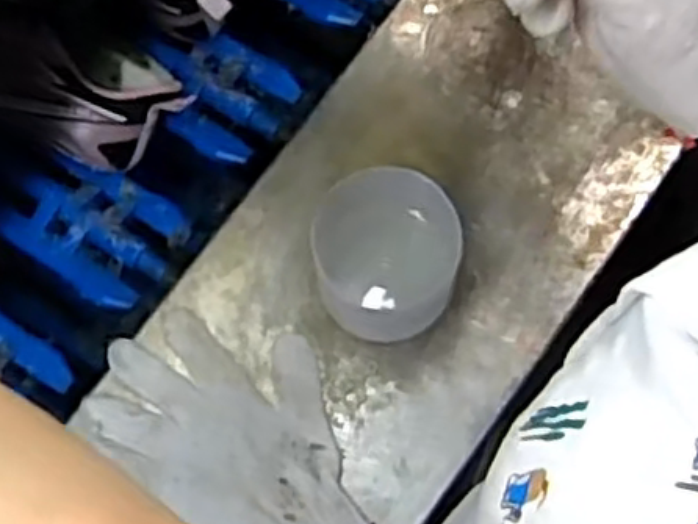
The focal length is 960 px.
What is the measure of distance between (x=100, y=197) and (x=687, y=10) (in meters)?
0.502

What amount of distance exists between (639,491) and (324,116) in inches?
19.72

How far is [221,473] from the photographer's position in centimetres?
61.9

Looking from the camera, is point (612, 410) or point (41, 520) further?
point (612, 410)

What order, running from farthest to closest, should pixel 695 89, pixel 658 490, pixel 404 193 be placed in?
pixel 404 193 → pixel 695 89 → pixel 658 490

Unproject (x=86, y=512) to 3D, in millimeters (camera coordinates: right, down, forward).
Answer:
(-77, 74, 275)

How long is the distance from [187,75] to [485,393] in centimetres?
34.1

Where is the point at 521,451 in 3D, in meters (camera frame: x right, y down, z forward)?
(0.063, 0.069, 0.343)

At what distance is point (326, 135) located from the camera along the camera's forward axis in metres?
0.719

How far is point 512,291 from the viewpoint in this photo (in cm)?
66.9

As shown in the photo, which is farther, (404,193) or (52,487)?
(404,193)

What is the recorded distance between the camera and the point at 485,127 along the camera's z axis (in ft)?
2.357

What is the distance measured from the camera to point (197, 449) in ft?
2.067

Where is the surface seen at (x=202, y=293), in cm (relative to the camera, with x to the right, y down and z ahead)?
(-10.3, 2.3, 67.4)

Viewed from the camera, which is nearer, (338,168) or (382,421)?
(382,421)

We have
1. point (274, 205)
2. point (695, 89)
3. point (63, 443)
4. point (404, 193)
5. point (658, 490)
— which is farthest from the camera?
point (274, 205)

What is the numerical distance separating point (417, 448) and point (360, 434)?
39 millimetres

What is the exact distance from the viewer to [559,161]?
704 millimetres

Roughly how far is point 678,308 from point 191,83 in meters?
0.508

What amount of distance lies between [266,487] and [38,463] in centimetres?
34.9

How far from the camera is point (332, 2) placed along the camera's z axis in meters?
0.813

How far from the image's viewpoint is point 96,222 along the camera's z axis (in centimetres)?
72.7

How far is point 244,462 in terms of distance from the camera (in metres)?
0.625
